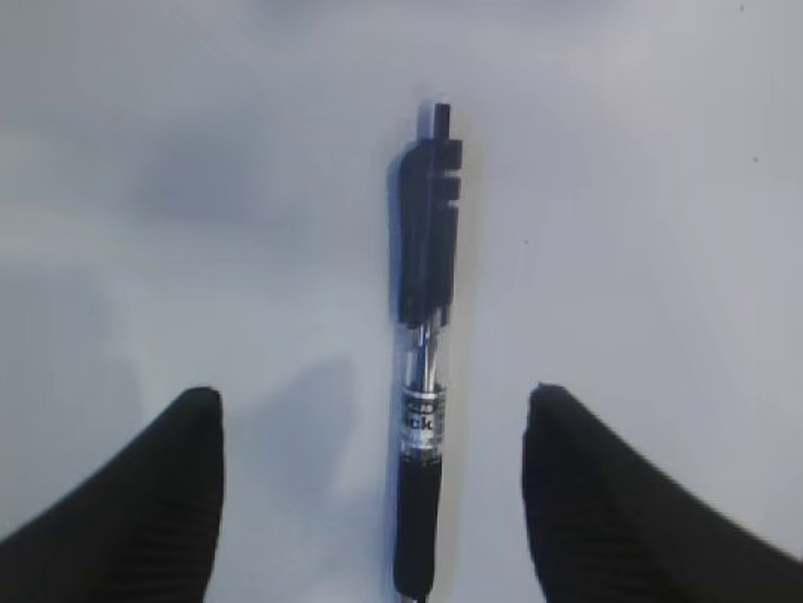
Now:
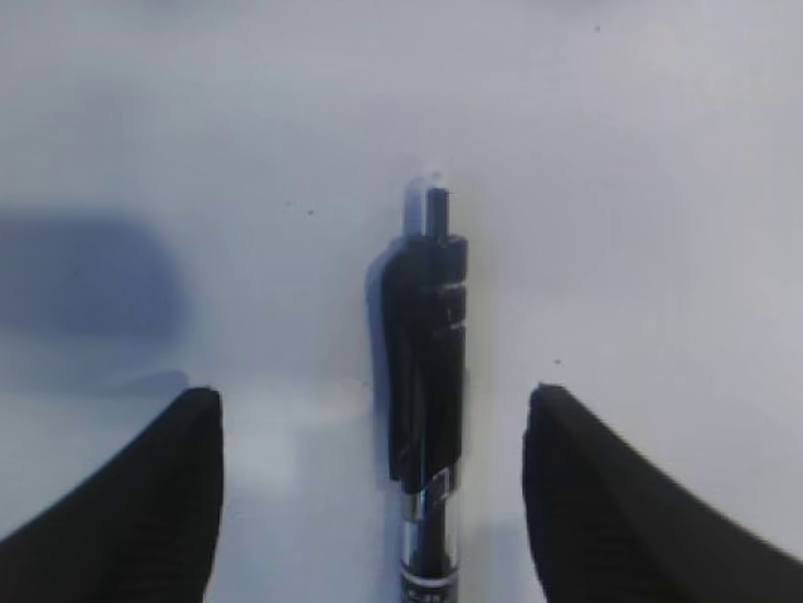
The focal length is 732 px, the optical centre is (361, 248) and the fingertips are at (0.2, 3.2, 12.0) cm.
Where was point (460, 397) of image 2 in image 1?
[453, 256]
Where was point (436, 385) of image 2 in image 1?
[435, 246]
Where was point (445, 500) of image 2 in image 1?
[438, 331]
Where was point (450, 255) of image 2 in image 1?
[449, 151]
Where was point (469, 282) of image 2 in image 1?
[463, 173]
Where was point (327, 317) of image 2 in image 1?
[356, 197]
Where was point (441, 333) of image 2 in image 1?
[441, 206]
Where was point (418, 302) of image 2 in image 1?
[425, 184]
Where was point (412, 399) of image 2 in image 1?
[417, 256]
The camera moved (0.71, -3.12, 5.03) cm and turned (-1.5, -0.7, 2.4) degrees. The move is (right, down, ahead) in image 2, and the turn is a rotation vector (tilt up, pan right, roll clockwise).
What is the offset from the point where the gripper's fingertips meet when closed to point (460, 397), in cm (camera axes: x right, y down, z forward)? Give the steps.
In image 1: (453, 256)
Lens distortion: small
Corrected for the turn = (453, 256) rotated by (1.5, 0.7, -2.4) degrees = (462, 233)
Parallax in y = 233 − 397 = -164 px
Pixels from centre = 233 − 248 = -15 px
Depth = (focal length × move down − pixels from centre × move ahead) ÷ parallax = (732 × (-3.12) − (-15) × 5.03) ÷ (-164) = (-2283.84 − (-75.45)) ÷ (-164) = -2208.39 ÷ (-164) = 13.5 cm
Right of the camera = (x − centre x) × depth ÷ focal length = (460 − 361) × 13.5 ÷ 732 = 1.8 cm
Down from the camera = (y − centre y) × depth ÷ focal length = (397 − 248) × 13.5 ÷ 732 = 2.7 cm
Offset = (right, down, depth) − fingertips = (1.8, 2.7, 13.5) − (0.2, 3.2, 12.0) = (1.6, -0.5, 1.5) cm
Is that point where the fingertips would close? maybe
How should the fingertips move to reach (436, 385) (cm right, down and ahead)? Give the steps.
In image 1: (435, 246)
Lens distortion: small
Corrected for the turn = (435, 246) rotated by (1.5, 0.7, -2.4) degrees = (444, 224)
Parallax in y = 224 − 385 = -161 px
Pixels from centre = 224 − 248 = -24 px
Depth = (focal length × move down − pixels from centre × move ahead) ÷ parallax = (732 × (-3.12) − (-24) × 5.03) ÷ (-161) = (-2283.84 − (-120.72)) ÷ (-161) = -2163.12 ÷ (-161) = 13.4 cm
Right of the camera = (x − centre x) × depth ÷ focal length = (436 − 361) × 13.4 ÷ 732 = 1.4 cm
Down from the camera = (y − centre y) × depth ÷ focal length = (385 − 248) × 13.4 ÷ 732 = 2.5 cm
Offset = (right, down, depth) − fingertips = (1.4, 2.5, 13.4) − (0.2, 3.2, 12.0) = (1.2, -0.7, 1.4) cm
Is that point where the fingertips would close? no
